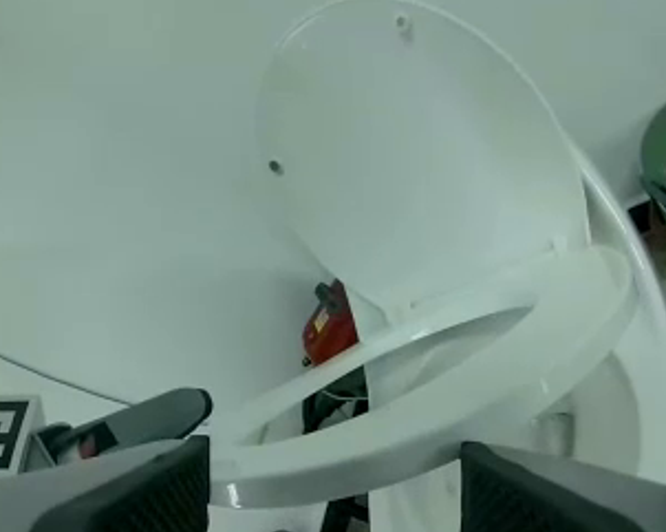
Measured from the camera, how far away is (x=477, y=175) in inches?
14.17

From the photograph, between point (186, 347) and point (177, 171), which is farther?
point (177, 171)

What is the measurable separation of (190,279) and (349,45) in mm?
746

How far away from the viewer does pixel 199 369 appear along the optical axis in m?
0.81

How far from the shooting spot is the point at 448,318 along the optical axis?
1.472ft

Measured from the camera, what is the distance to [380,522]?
1.154ft

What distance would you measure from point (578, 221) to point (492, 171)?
11.1cm

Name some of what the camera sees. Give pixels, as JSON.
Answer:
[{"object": "seat", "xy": [497, 352]}]

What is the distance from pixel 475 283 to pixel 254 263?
75.1cm

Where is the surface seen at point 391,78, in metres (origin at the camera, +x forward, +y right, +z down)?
(0.338, 0.064, -0.205)

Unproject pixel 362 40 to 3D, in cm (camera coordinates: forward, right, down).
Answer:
(32.3, 3.3, -24.3)

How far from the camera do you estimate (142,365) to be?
719 millimetres

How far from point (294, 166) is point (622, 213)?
40.9 cm

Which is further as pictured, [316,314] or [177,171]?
[177,171]

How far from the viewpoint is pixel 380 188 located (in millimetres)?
430

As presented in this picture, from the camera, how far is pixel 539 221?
1.150ft

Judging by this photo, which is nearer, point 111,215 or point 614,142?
point 614,142

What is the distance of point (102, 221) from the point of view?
2.546 feet
